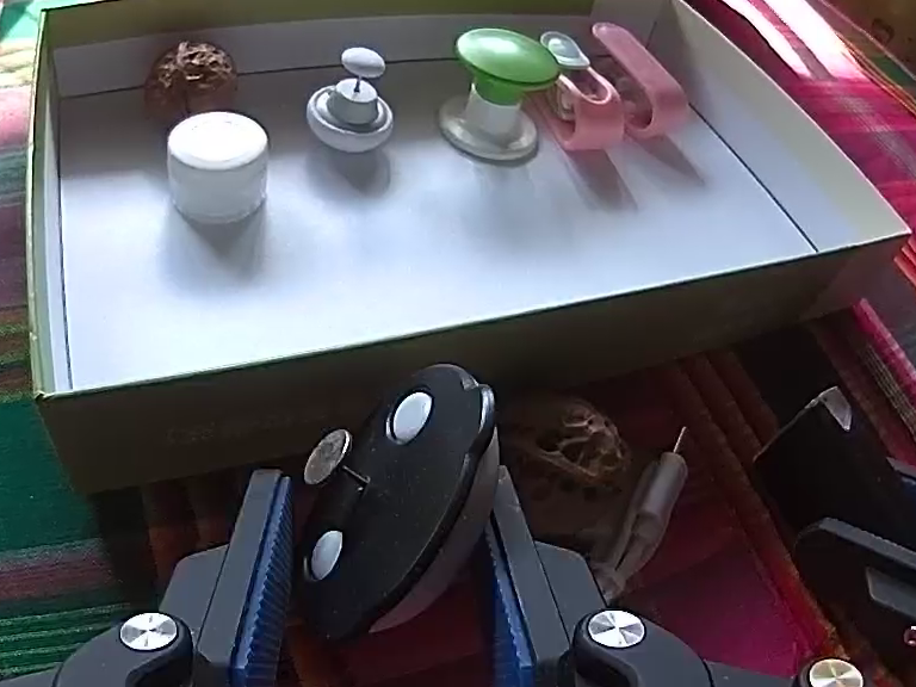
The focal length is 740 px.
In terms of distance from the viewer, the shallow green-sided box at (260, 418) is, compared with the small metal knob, closer.
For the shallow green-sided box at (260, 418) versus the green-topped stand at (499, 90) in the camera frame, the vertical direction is down.
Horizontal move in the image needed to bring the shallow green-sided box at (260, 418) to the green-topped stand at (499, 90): right.
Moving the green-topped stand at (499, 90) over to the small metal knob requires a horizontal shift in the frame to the left.
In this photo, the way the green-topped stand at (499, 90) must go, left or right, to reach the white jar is left.
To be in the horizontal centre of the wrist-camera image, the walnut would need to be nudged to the right.
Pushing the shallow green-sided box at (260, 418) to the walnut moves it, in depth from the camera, farther
